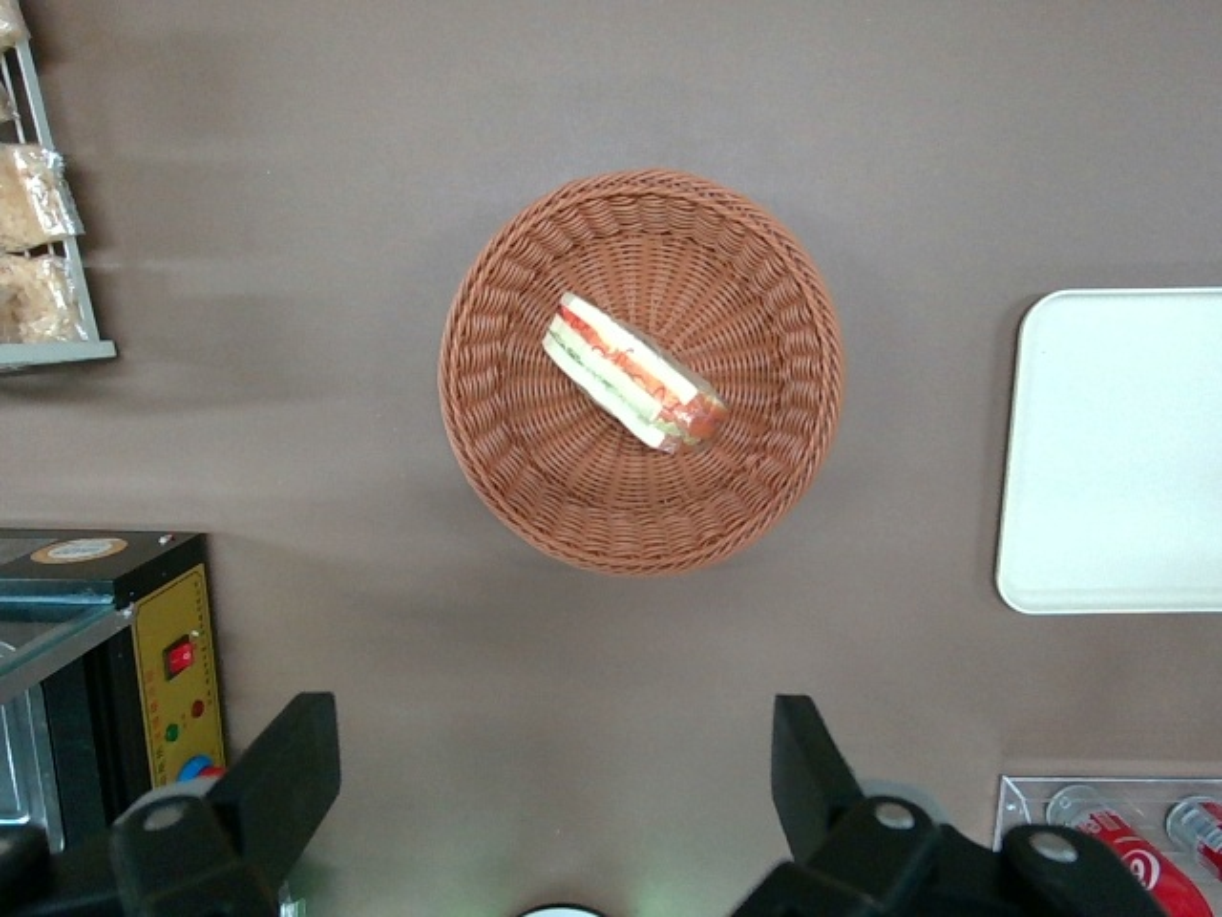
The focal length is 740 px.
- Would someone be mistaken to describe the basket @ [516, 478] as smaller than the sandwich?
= yes
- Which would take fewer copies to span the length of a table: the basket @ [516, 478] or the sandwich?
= the basket
